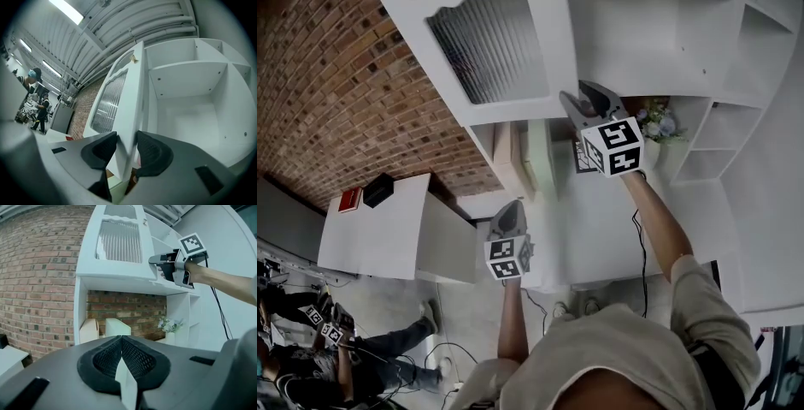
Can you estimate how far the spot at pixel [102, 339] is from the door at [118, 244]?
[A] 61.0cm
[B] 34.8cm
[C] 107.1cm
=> B
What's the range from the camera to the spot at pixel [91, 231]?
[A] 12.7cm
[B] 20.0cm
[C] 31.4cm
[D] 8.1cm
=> B
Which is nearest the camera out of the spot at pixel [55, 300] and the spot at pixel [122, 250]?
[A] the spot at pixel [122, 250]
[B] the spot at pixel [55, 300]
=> A
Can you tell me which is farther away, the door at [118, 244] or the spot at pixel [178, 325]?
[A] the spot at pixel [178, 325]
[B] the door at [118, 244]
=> A
